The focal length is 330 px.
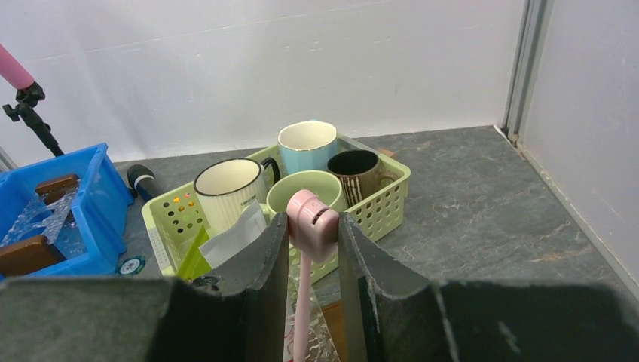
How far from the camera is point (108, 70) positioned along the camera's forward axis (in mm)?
665

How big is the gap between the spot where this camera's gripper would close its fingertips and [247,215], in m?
0.070

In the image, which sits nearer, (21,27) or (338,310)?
(338,310)

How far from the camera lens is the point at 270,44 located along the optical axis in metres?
0.602

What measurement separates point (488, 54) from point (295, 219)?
582mm

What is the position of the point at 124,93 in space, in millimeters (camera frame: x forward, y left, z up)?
(691, 413, 188)

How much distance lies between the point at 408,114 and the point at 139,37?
542mm

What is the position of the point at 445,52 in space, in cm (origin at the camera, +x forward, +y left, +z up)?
(57.5, -22.7, 23.0)

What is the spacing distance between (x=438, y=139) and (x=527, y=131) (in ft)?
0.543

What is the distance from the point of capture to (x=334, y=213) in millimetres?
135

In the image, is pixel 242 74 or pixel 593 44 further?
pixel 242 74

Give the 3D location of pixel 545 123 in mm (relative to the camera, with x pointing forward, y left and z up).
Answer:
(535, -376, 97)

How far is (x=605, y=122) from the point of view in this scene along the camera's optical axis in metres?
0.398

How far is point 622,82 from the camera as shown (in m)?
0.366

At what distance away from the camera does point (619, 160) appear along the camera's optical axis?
38.0cm

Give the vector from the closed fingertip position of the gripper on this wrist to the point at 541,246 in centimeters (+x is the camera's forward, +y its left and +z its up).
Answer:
(22.5, -26.1, -5.8)

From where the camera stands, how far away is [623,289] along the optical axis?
0.319 metres

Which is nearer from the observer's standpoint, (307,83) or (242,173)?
(242,173)

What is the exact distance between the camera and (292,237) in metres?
0.143

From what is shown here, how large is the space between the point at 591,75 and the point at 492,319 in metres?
0.532

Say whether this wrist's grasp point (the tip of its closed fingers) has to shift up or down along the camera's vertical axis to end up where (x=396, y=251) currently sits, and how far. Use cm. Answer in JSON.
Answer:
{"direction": "down", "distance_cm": 6.9}

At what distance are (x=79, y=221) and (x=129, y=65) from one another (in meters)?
0.391

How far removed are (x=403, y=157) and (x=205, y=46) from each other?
0.426m

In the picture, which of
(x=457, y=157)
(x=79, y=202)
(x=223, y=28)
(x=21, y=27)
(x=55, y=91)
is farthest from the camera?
(x=55, y=91)

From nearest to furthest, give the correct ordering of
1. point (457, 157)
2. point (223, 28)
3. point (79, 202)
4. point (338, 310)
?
point (338, 310)
point (79, 202)
point (457, 157)
point (223, 28)

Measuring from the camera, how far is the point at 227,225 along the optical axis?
16.40 inches

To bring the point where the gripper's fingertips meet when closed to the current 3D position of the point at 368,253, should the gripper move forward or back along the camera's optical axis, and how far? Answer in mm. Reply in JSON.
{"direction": "back", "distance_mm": 55}
